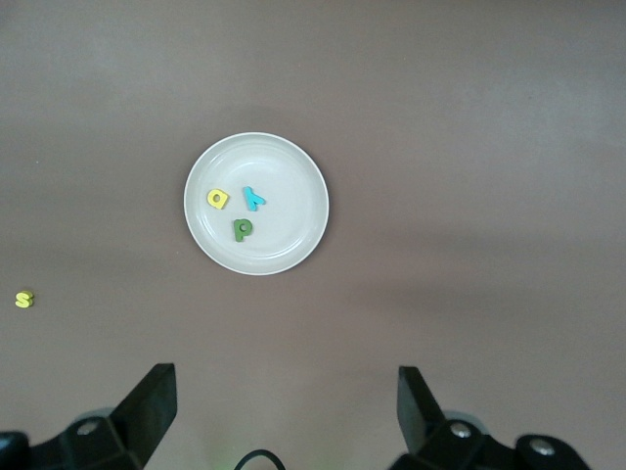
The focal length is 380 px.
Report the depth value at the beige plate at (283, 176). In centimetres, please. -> 53.0
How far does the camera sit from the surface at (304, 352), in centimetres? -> 60.3
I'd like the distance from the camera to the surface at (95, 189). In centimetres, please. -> 53.9
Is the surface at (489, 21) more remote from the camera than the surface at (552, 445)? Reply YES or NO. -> YES.
